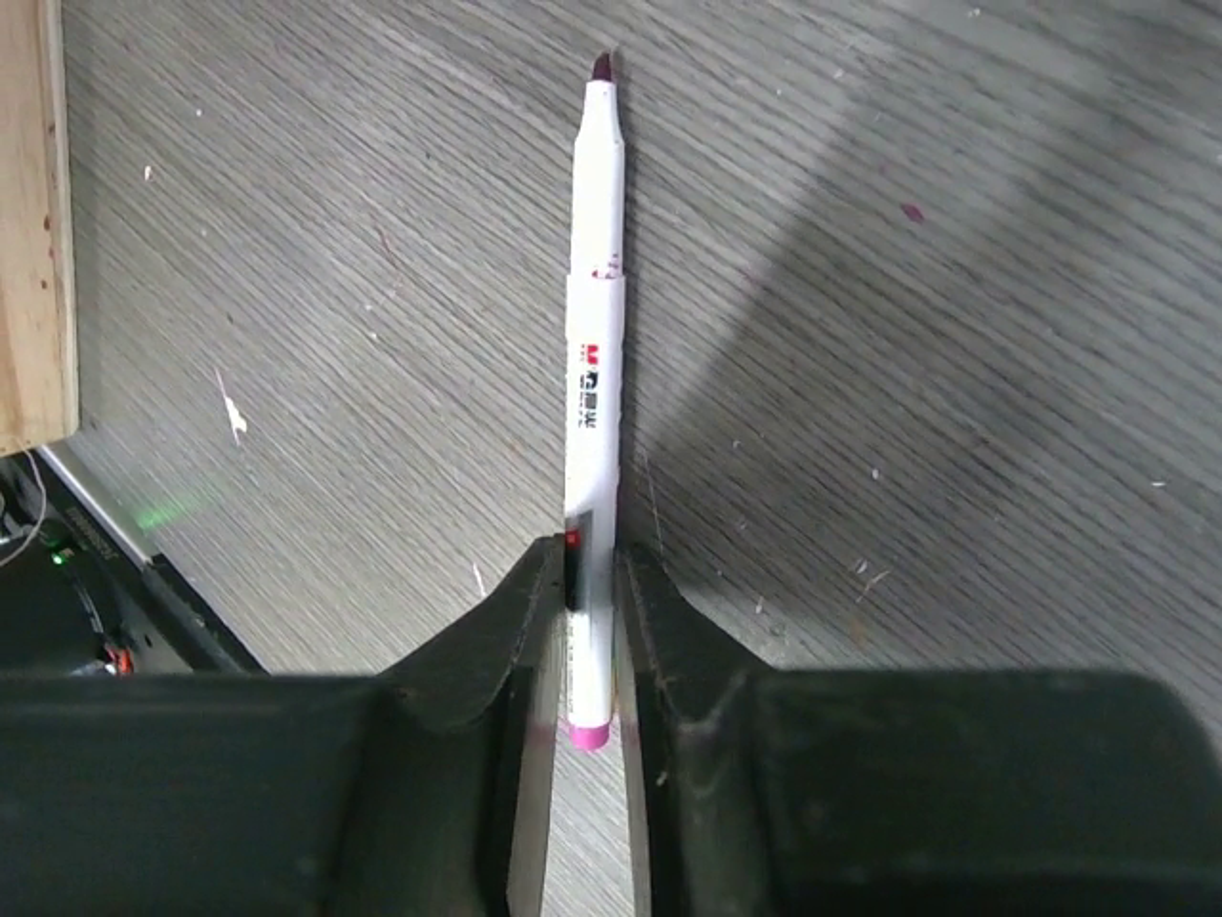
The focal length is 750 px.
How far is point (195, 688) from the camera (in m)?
0.034
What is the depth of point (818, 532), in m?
0.125
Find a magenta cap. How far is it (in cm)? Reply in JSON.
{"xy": [587, 740], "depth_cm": 15.6}
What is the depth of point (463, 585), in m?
0.186
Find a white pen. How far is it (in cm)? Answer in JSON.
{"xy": [596, 256], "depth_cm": 12.2}
